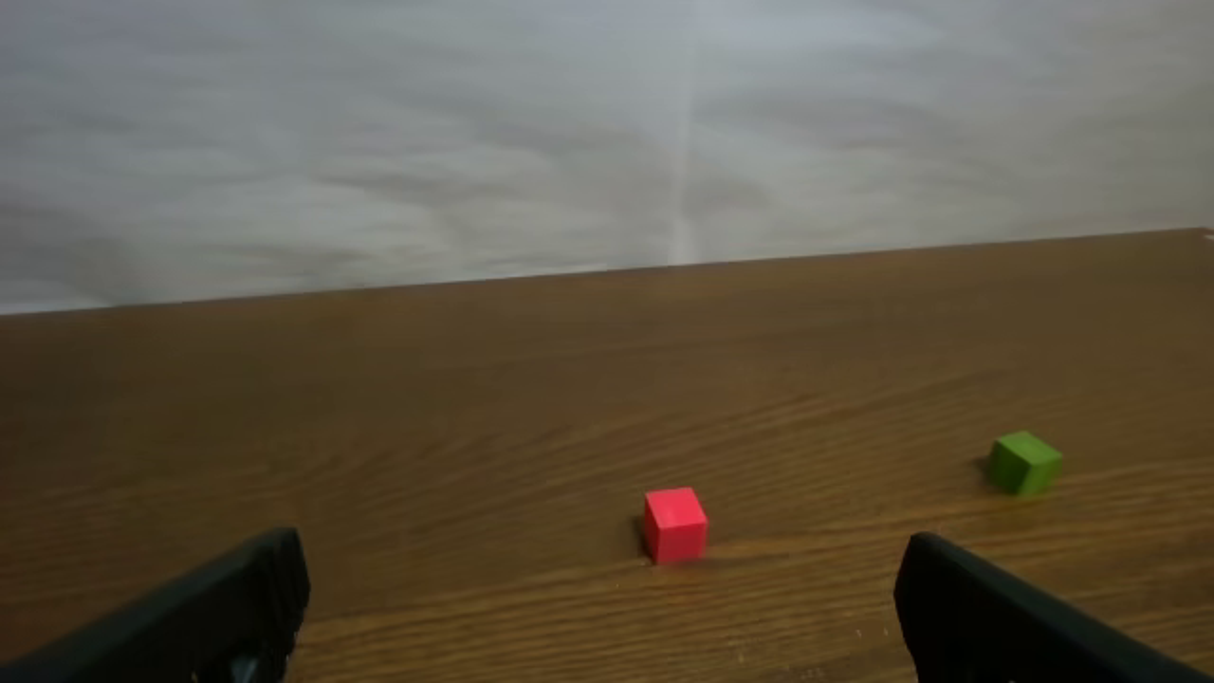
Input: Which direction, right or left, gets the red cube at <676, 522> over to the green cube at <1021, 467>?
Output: Right
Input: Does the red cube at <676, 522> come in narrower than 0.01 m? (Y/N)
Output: N
